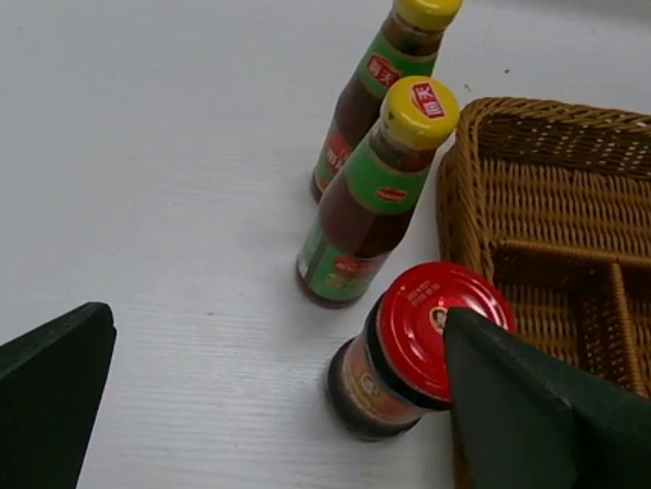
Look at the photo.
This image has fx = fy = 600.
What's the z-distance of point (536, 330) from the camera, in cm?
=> Approximately 43.0 centimetres
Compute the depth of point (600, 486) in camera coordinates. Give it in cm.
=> Approximately 7.4 centimetres
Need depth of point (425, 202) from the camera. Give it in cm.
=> Approximately 46.9 centimetres
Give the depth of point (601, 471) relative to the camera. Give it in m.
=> Approximately 0.073 metres
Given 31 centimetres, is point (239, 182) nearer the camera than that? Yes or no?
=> No
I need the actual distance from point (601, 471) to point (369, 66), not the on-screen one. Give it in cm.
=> Approximately 29.0 centimetres
